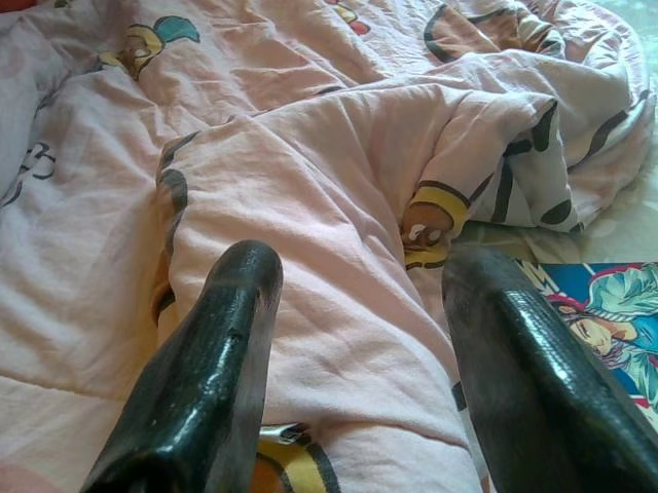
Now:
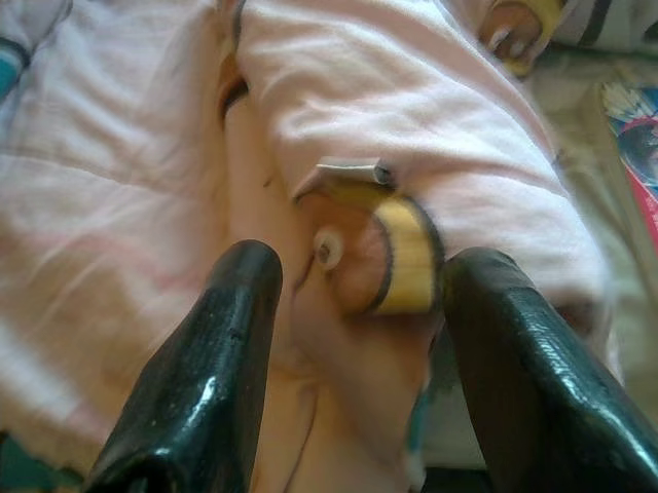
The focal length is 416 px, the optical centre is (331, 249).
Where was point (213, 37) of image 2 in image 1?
[156, 223]
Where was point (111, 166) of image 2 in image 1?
[36, 370]
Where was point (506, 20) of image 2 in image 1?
[422, 217]
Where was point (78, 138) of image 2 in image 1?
[5, 338]
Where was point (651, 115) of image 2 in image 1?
[558, 291]
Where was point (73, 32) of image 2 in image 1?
[18, 217]
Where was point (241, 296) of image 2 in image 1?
on the gripper
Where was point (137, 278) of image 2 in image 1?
out of view
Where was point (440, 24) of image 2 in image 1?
[355, 251]
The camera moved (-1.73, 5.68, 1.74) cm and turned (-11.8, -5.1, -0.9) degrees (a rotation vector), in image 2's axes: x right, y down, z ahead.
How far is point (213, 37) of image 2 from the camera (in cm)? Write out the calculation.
In image 1: (156, 223)
Lens distortion: small
Without the rotation = (156, 223) rotated by (11.8, 5.1, 0.9) degrees = (194, 134)
Shift in y = 134 - 37 = 97 px
Pixels from centre = 134 - 249 = -115 px
Depth = (focal length · move down - pixels from centre · move ahead) / shift = (416 · 5.68 - (-115) · 1.74) / 97 = (2362.88 - (-200.1)) / 97 = 2562.98 / 97 = 26.4 cm
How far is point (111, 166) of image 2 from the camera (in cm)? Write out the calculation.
In image 1: (36, 370)
Lens distortion: small
Without the rotation = (36, 370) rotated by (11.8, 5.1, 0.9) degrees = (96, 273)
Shift in y = 273 - 166 = 107 px
Pixels from centre = 273 - 249 = 24 px
Depth = (focal length · move down - pixels from centre · move ahead) / shift = (416 · 5.68 - 24 · 1.74) / 107 = (2362.88 - 41.76) / 107 = 2321.12 / 107 = 21.7 cm
